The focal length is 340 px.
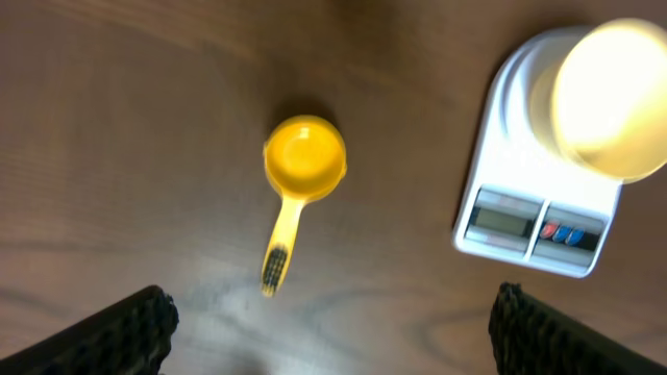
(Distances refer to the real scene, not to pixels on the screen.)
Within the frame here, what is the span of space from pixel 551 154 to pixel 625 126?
84 millimetres

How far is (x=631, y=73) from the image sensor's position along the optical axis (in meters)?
0.283

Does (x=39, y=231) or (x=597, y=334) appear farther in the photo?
(x=39, y=231)

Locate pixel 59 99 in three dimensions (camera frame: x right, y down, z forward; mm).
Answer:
(-226, -72, 273)

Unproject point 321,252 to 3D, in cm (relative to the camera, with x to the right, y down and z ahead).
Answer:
(-1.4, 5.9, 31.0)

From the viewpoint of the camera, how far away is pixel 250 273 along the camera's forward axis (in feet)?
0.985

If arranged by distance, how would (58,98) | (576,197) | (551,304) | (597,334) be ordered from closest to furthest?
(597,334) < (58,98) < (576,197) < (551,304)

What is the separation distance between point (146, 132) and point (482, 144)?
294mm

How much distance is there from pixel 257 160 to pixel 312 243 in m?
0.088

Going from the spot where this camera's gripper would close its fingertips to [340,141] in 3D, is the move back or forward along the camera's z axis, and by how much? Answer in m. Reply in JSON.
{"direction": "forward", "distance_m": 0.178}

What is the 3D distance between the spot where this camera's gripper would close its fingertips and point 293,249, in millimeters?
215

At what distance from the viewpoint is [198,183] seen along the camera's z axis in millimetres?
292

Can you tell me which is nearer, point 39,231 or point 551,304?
point 39,231

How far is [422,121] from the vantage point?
12.59 inches

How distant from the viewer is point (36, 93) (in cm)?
27.1

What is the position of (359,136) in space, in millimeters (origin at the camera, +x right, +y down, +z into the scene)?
(21, -47, 311)

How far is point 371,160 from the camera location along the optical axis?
0.313 meters

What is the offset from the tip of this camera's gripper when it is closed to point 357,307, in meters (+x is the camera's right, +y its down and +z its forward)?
(0.021, 0.078, 0.221)

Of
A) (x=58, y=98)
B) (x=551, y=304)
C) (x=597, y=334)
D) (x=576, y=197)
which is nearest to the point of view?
(x=597, y=334)

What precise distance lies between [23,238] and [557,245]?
0.473m

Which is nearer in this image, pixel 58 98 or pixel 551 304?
pixel 58 98

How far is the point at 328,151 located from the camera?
28.6cm

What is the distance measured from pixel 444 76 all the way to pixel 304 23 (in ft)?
0.455

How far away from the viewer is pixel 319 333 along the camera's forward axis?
31.2cm

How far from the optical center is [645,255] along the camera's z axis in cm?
36.2

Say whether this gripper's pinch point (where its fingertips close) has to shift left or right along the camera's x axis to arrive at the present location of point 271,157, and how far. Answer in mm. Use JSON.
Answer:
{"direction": "left", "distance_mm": 52}

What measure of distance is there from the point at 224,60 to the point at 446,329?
12.76 inches
